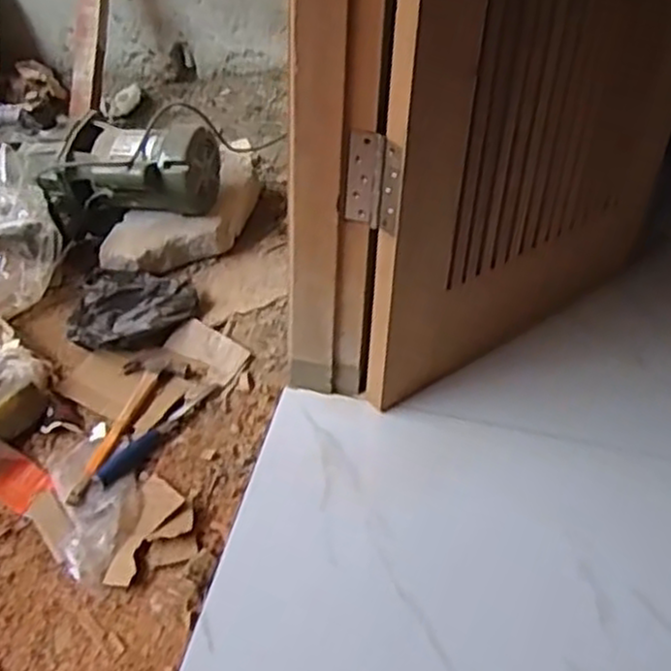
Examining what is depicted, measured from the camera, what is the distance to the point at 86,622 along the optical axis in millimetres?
921

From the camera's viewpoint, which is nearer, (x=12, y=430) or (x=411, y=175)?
(x=411, y=175)

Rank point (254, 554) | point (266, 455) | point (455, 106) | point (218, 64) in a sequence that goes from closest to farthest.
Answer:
1. point (455, 106)
2. point (254, 554)
3. point (266, 455)
4. point (218, 64)

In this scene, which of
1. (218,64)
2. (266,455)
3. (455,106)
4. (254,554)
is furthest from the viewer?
(218,64)

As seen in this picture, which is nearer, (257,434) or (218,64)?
(257,434)

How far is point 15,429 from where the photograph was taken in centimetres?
105.8

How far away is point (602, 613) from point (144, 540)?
1.738 feet

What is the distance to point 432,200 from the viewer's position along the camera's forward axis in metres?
0.907

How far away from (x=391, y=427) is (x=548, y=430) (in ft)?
0.691

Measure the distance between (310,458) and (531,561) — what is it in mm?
293

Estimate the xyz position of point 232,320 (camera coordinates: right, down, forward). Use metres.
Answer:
(-0.169, -0.033, 1.239)

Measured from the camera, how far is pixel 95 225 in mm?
1335

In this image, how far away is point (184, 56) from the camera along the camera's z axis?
67.29 inches

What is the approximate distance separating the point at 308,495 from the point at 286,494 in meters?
0.028

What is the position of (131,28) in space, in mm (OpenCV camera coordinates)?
(-487, -731, 1679)

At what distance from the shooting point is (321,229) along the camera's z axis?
37.16 inches

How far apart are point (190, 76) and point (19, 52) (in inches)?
15.77

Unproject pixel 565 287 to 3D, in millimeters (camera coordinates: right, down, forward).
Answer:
(369, -84, 1214)

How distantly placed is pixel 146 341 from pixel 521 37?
71.7cm

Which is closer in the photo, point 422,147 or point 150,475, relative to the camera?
point 422,147

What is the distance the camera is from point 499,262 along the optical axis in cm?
107.3

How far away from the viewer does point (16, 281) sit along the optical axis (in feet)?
4.082

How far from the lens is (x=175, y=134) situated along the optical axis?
4.053ft
